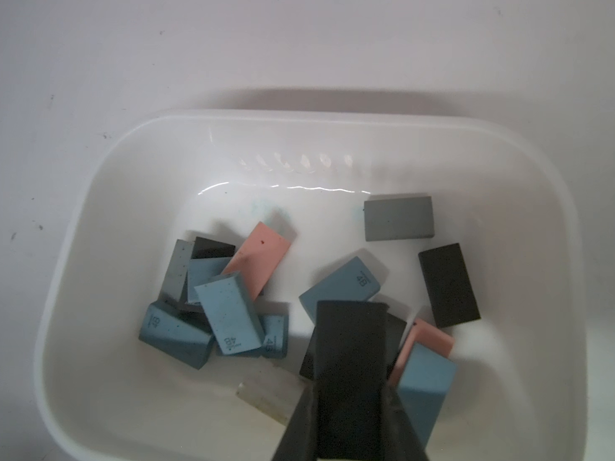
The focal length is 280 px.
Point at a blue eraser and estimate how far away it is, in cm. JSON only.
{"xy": [427, 376], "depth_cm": 15.7}
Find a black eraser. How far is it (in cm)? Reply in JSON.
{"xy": [450, 289], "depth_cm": 17.5}
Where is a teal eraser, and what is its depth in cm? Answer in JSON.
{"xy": [178, 333], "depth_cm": 18.0}
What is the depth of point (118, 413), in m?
0.147
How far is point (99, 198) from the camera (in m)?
0.159
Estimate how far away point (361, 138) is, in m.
0.158
